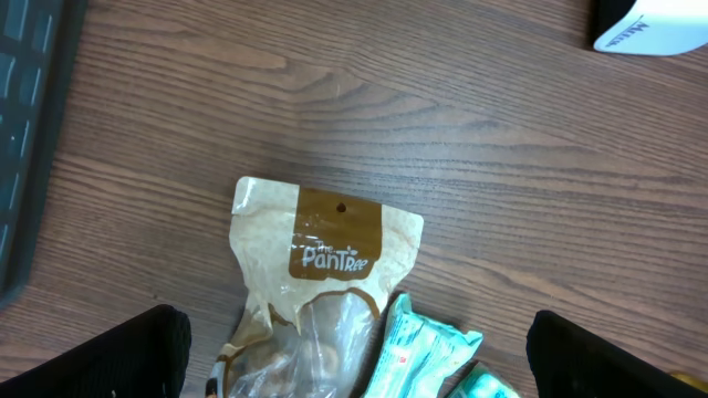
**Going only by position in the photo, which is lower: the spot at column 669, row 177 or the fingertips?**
In the photo, the fingertips appear lower than the spot at column 669, row 177.

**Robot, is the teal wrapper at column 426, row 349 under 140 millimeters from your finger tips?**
no

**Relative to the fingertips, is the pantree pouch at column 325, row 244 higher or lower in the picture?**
The pantree pouch at column 325, row 244 is higher in the picture.

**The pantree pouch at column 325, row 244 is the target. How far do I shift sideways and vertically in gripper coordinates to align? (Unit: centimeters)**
To line the gripper up with the pantree pouch at column 325, row 244 in its own frame, it should move 2.0 centimeters to the left and 6.8 centimeters down.

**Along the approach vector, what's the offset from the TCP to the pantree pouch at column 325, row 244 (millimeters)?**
Along the tool axis, the pantree pouch at column 325, row 244 sits beyond the tool tip by 143 millimeters.

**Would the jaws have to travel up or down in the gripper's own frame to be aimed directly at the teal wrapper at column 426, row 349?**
In the tool frame, the vertical direction toward the teal wrapper at column 426, row 349 is down.

